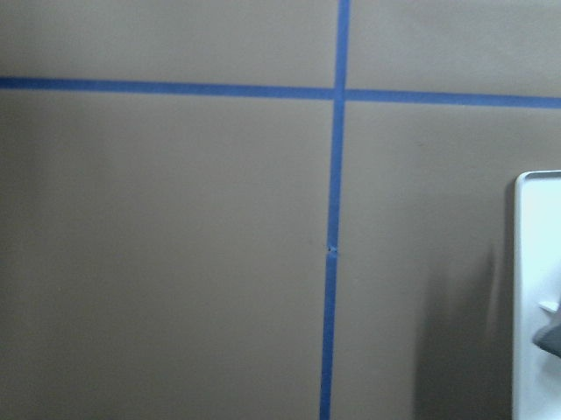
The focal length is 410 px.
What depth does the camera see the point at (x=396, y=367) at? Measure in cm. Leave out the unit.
36.8
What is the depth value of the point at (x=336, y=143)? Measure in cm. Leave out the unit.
35.1
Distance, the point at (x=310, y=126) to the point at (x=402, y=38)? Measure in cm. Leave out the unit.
10.7
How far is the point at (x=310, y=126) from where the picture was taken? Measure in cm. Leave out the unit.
34.9
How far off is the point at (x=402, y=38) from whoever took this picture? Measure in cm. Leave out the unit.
34.4
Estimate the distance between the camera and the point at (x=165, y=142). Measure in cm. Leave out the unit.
34.7
